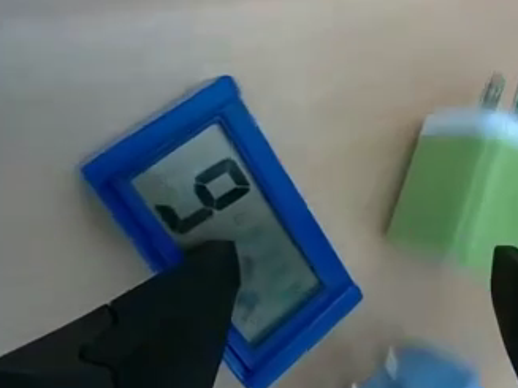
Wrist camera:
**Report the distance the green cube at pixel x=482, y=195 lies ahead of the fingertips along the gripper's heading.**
About 1.7 cm along the axis.

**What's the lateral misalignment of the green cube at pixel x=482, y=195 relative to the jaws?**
Approximately 3.1 cm to the right.

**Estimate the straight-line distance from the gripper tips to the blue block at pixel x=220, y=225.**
roughly 3.0 cm

